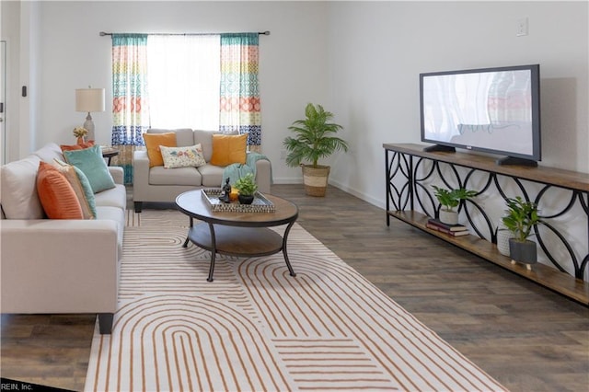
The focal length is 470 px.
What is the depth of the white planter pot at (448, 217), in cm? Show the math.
Edge pixels: (439, 216), (458, 216)
True size: about 15.6 cm
Size in pixels = 458 - 439 = 19 px
Distance = focal length * true size / size in pixels = 470 * 15.6 / 19 = 385.9 cm
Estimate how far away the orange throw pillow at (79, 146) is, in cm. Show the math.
Edge pixels: (60, 148), (93, 143)
True size: about 29.9 cm
Size in pixels = sqrt((93 - 60)^2 + (148 - 143)^2) = 33 px
Distance = focal length * true size / size in pixels = 470 * 29.9 / 33 = 425.8 cm
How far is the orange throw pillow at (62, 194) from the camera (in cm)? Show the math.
Edge pixels: (41, 161), (67, 219)
True size: about 32.5 cm
Size in pixels = sqrt((67 - 41)^2 + (219 - 161)^2) = 64 px
Distance = focal length * true size / size in pixels = 470 * 32.5 / 64 = 238.7 cm
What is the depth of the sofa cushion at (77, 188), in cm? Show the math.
Edge pixels: (61, 160), (92, 219)
True size: about 39.3 cm
Size in pixels = sqrt((92 - 61)^2 + (219 - 160)^2) = 67 px
Distance = focal length * true size / size in pixels = 470 * 39.3 / 67 = 275.7 cm
